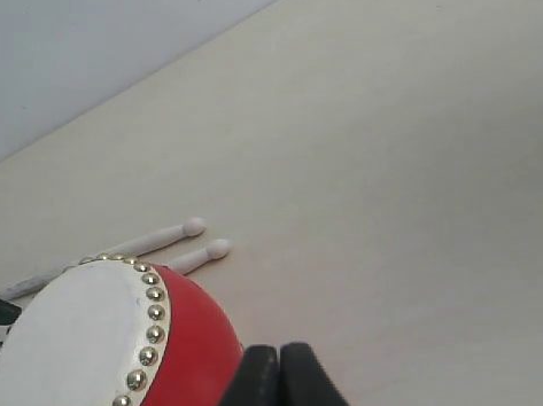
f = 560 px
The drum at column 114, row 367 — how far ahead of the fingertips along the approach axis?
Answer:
About 13.0 centimetres
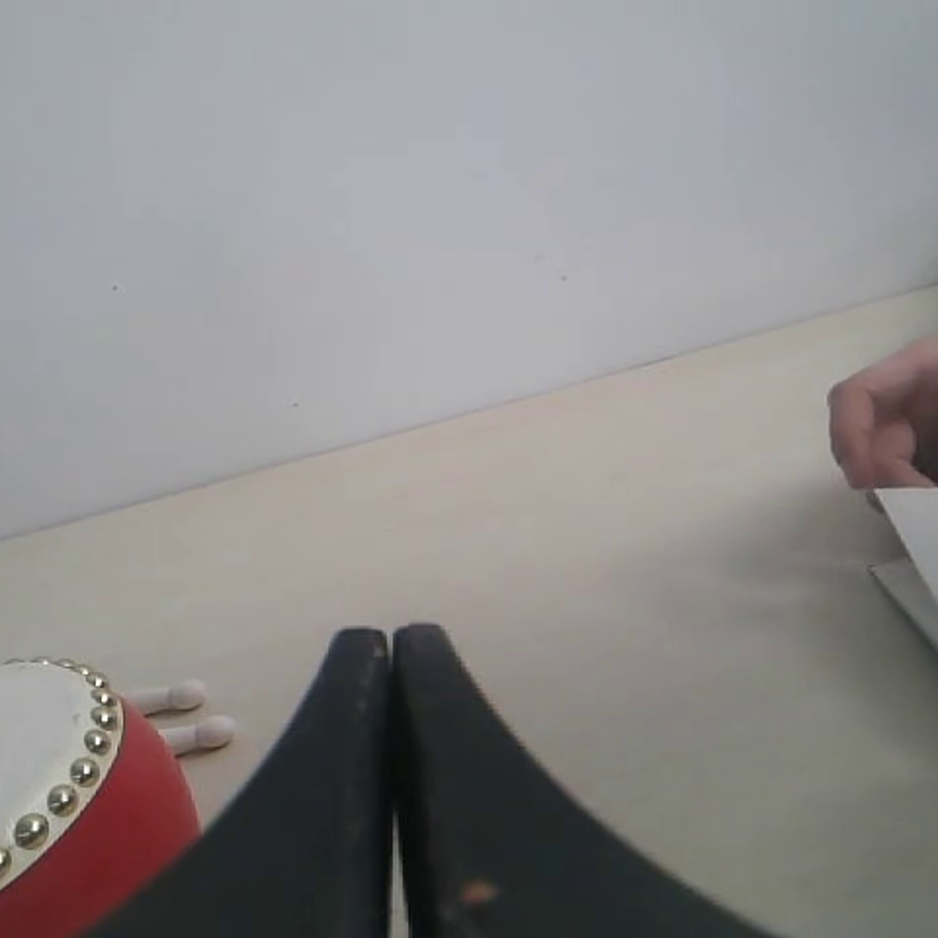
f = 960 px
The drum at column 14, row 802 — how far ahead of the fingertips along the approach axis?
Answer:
About 12.8 centimetres
